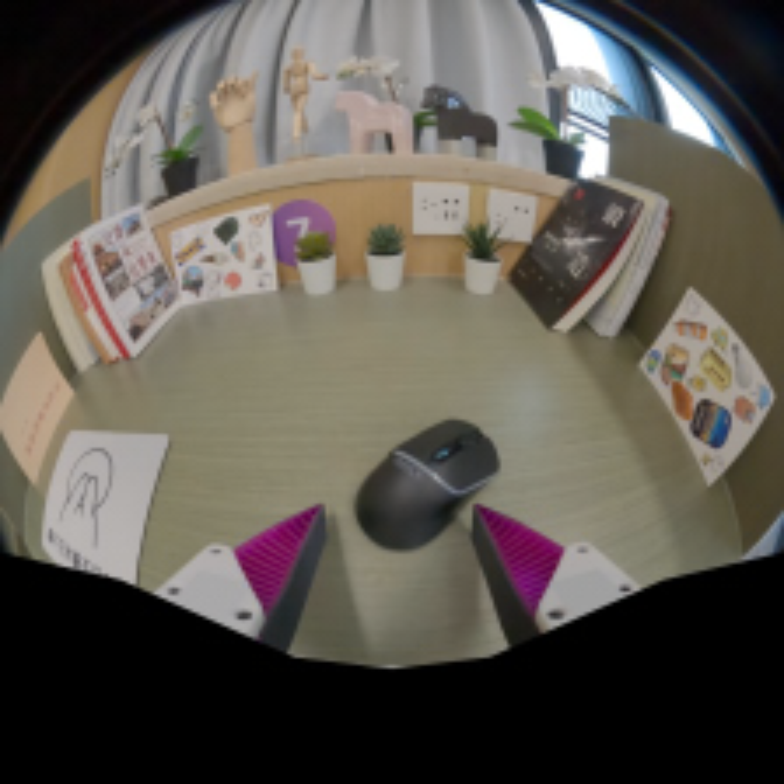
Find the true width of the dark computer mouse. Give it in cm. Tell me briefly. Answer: Side to side, the width of the dark computer mouse is about 5.6 cm.
